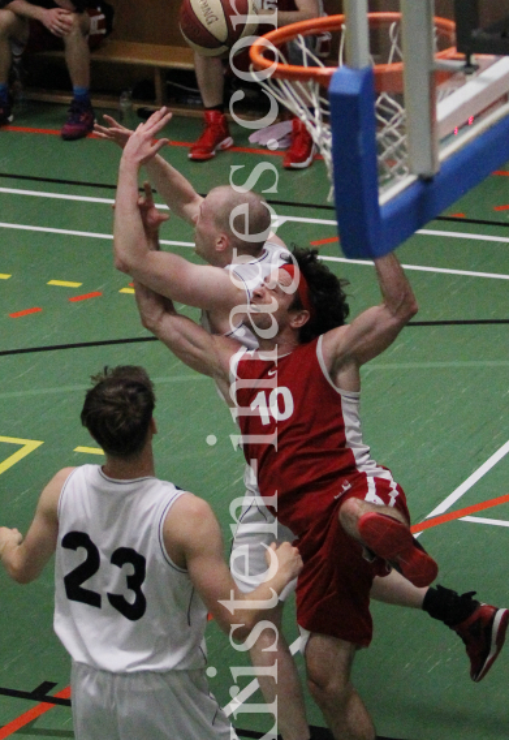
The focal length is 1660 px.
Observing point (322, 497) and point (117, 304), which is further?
point (117, 304)

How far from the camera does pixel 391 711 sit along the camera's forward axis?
21.1 ft

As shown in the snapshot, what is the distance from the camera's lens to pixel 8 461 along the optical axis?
27.9 ft

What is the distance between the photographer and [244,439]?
5945 millimetres

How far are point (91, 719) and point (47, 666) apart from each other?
205cm

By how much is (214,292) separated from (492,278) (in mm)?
4666

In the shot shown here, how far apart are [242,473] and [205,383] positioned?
111 centimetres

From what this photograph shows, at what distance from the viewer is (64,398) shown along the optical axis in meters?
9.19

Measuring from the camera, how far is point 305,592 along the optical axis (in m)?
5.78

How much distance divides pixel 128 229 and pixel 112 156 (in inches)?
278

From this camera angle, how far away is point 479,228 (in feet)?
37.0

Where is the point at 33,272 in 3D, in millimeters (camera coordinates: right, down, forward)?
(-1448, -635, 10853)

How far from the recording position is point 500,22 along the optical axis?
453 cm

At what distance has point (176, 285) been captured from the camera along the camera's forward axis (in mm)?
6017

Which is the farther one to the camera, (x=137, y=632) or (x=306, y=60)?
(x=306, y=60)

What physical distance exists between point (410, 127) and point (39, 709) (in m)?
3.11

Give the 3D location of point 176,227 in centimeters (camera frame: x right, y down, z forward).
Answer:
(-54, -98, 1144)

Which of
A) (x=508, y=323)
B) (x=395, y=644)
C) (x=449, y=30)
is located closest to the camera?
(x=449, y=30)

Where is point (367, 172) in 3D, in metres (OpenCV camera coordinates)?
(0.29, -0.51, 4.30)

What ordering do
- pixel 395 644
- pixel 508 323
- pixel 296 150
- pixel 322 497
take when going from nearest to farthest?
pixel 322 497, pixel 395 644, pixel 508 323, pixel 296 150

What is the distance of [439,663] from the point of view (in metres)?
6.74

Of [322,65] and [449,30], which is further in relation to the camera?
[322,65]

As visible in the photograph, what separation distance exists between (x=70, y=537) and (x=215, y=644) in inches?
88.7
